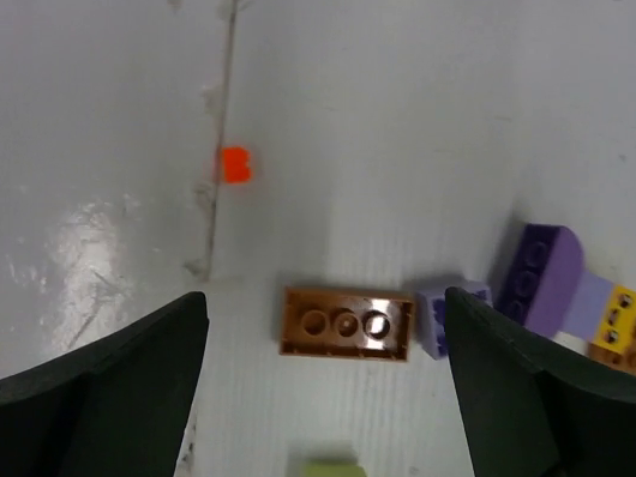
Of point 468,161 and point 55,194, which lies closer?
point 55,194

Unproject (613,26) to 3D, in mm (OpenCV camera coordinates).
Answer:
(160, -115, 246)

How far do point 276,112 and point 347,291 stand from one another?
9.3 centimetres

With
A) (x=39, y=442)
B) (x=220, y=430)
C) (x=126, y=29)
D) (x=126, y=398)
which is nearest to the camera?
(x=39, y=442)

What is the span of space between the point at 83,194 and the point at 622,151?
0.908 ft

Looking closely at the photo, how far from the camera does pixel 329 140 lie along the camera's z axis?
231 mm

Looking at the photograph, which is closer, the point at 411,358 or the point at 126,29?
the point at 126,29

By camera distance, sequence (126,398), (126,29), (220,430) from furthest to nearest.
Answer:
(220,430) > (126,29) > (126,398)

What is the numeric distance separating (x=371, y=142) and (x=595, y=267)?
0.477 ft

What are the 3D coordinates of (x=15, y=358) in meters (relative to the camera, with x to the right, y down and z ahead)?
(-0.135, 0.054, 0.216)

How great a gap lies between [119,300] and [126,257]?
2.0cm

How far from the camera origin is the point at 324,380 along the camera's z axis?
0.24 metres

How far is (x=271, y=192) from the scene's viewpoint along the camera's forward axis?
0.752ft

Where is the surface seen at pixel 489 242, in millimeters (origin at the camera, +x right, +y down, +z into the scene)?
(90, 2, 246)

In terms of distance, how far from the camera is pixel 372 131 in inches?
9.18

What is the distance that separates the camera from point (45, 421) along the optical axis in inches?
2.79

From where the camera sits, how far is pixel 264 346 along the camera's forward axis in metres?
0.23

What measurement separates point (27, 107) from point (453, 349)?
0.20 m

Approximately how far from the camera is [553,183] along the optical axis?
24.8cm

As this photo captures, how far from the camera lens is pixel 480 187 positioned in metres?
0.24

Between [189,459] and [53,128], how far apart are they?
0.545ft

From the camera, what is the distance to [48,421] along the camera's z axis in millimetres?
72

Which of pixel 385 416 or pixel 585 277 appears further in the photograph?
pixel 385 416
